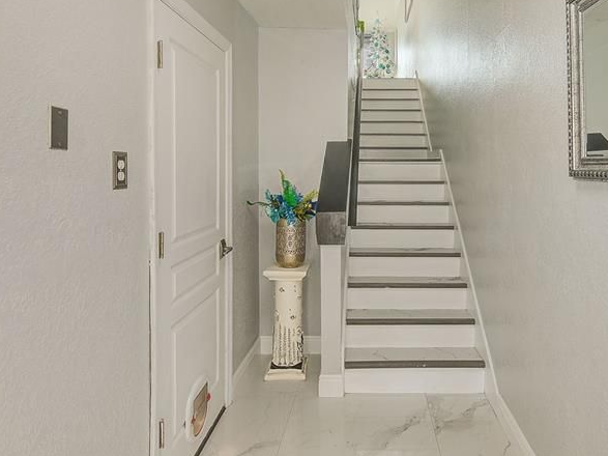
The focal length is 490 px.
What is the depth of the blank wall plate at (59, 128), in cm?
117.7
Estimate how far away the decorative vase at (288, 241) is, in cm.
297.7
